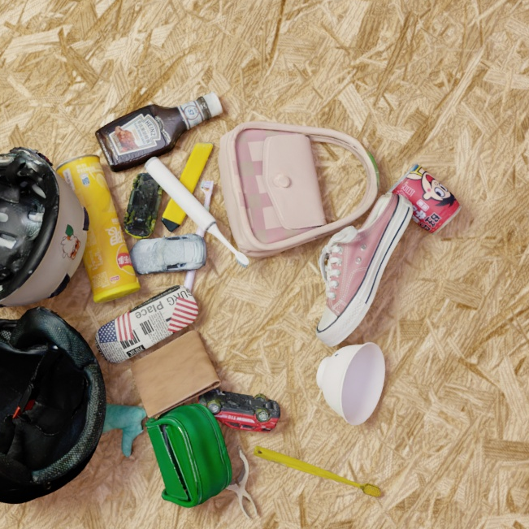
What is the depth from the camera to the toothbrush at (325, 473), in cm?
107.8
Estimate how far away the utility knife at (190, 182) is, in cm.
114.5
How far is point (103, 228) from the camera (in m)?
1.075
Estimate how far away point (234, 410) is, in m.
1.054
